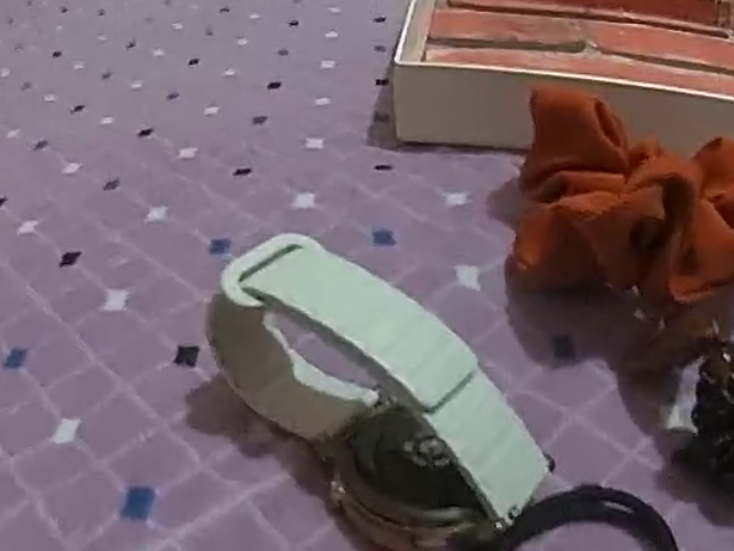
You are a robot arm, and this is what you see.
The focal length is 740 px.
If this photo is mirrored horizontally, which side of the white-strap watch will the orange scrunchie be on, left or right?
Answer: left
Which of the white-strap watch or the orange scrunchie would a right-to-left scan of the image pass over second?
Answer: the white-strap watch
